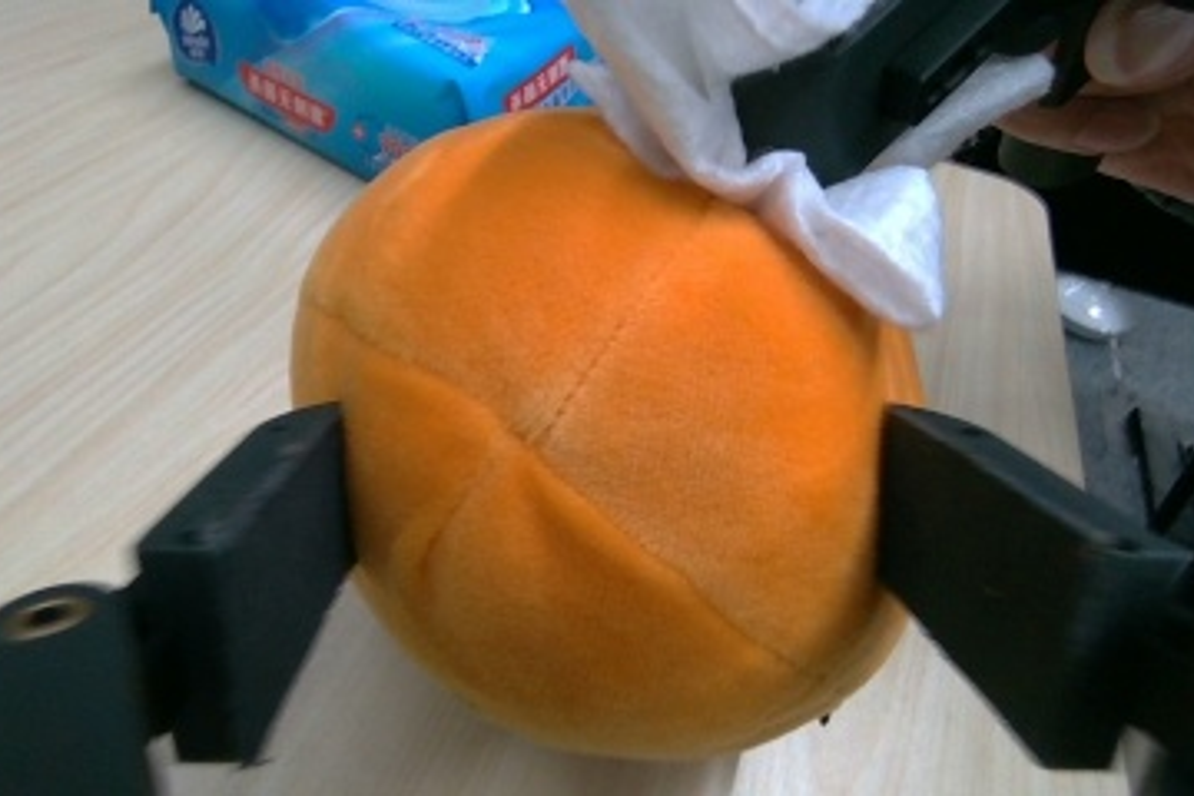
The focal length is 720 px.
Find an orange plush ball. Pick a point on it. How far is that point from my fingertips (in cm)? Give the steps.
Where the fingertips would meet: at (608, 446), depth ≈ 11.4 cm
Orange plush ball: at (611, 383), depth ≈ 7.7 cm
Ahead = object depth - fingertip depth = 7.7 - 11.4 = -3.7 cm
Right of the fingertips ≈ -0.3 cm
Down from the fingertips ≈ -0.9 cm
Total distance = √(ahead² + right² + down²) = √((-3.7)² + (-0.3)² + (-0.9)²) = 3.8 cm
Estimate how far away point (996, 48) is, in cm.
9.6
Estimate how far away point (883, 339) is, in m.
0.091
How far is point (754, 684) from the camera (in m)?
0.081
